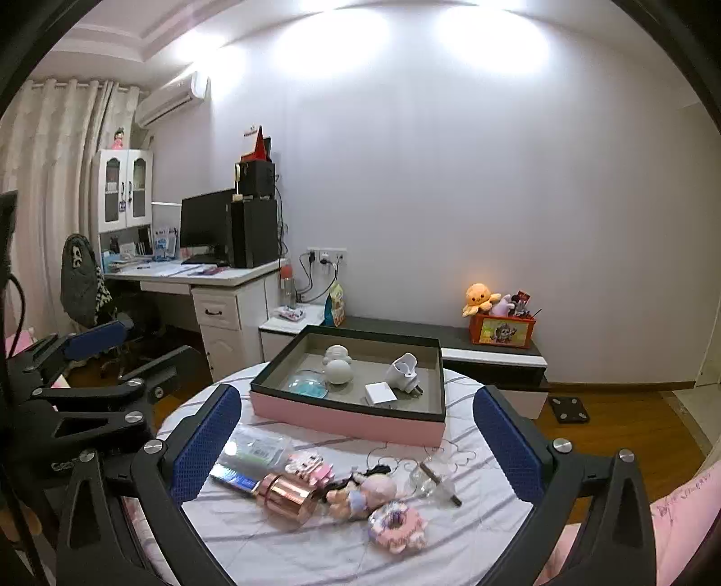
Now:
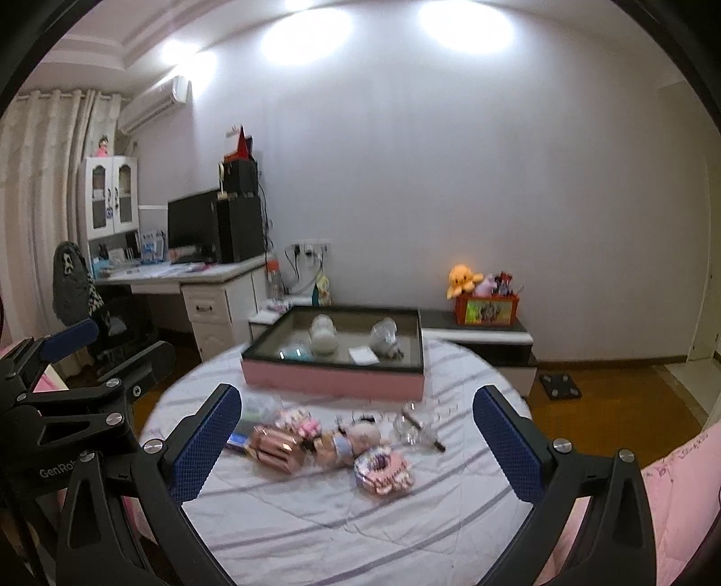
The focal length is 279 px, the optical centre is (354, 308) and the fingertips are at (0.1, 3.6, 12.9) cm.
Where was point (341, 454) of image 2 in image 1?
[355, 509]
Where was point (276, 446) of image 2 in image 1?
[286, 497]
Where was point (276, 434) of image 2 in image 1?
[286, 485]
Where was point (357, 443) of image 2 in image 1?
[372, 498]
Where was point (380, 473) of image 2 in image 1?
[394, 532]
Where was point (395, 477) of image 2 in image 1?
[409, 536]
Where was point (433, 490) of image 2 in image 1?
[446, 548]
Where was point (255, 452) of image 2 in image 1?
[264, 499]
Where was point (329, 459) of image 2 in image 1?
[342, 515]
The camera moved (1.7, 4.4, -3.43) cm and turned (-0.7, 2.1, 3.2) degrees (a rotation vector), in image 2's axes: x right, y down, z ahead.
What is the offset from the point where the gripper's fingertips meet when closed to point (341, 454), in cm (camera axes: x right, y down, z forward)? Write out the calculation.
In image 1: (355, 509)
Lens distortion: too large to triangulate
Estimated depth ~ 25.6 cm
Right of the camera ~ -1.4 cm
Down from the camera ~ 14.8 cm
Offset = (right, down, depth) - fingertips = (-1.4, 14.8, 25.6) - (0.1, 3.6, 12.9) = (-1.5, 11.2, 12.7) cm
Would the fingertips close on that exact spot? no
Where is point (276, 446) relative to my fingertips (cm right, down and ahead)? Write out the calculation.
In image 1: (286, 497)
Lens distortion: too large to triangulate
Estimated depth ~ 24.8 cm
Right of the camera ~ -7.9 cm
Down from the camera ~ 13.8 cm
Offset = (right, down, depth) - fingertips = (-7.9, 13.8, 24.8) - (0.1, 3.6, 12.9) = (-8.0, 10.2, 11.9) cm
Would the fingertips close on that exact spot? no
